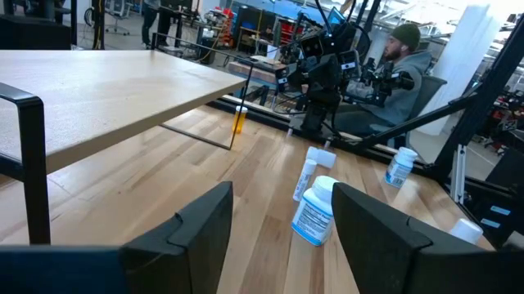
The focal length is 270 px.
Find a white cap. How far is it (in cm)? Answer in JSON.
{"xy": [324, 182], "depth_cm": 34.4}
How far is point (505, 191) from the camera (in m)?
0.712
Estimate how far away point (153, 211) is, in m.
0.332
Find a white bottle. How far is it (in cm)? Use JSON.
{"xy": [312, 224], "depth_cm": 35.0}
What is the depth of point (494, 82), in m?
0.601
